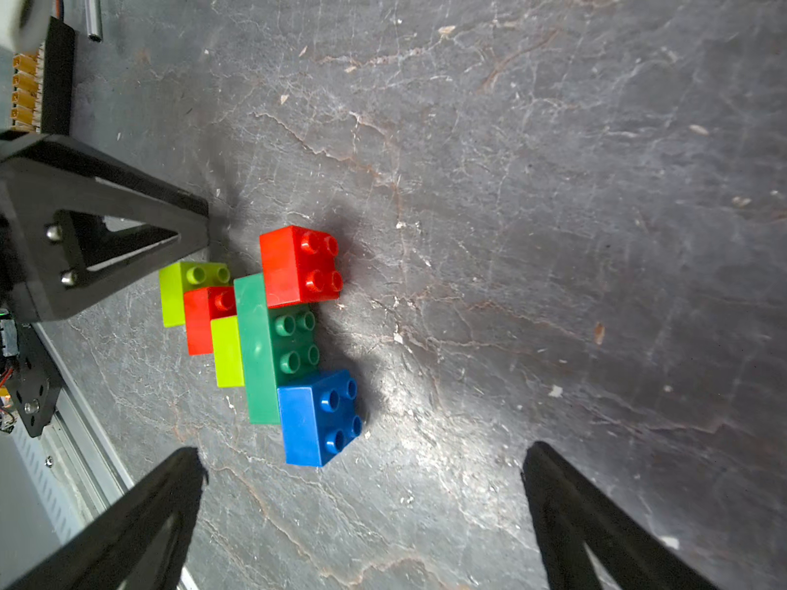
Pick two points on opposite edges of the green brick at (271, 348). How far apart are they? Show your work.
Actual size: about 3.4 cm
Edges: (242, 352), (313, 343)
Size in the image = sqrt((313 - 242)^2 + (352 - 343)^2) = 72 px
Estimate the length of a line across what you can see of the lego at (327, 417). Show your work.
Actual size: about 3.4 cm
Edges: (282, 424), (356, 414)
Size in the image = sqrt((356 - 282)^2 + (424 - 414)^2) = 75 px
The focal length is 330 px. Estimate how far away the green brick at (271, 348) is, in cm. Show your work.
Distance from the camera = focal length * actual size / size in the image = 330 * 3.4 / 72 = 15.6 cm
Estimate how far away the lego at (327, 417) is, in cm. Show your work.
Distance from the camera = focal length * actual size / size in the image = 330 * 3.4 / 75 = 15.0 cm
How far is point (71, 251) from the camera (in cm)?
15.2
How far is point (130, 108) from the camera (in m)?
0.253
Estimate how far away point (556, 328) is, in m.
0.124
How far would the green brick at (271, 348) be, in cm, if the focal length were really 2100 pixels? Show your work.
Distance from the camera = focal length * actual size / size in the image = 2100 * 3.4 / 72 = 99.2 cm
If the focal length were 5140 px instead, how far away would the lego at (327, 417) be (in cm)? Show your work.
Distance from the camera = focal length * actual size / size in the image = 5140 * 3.4 / 75 = 233.0 cm
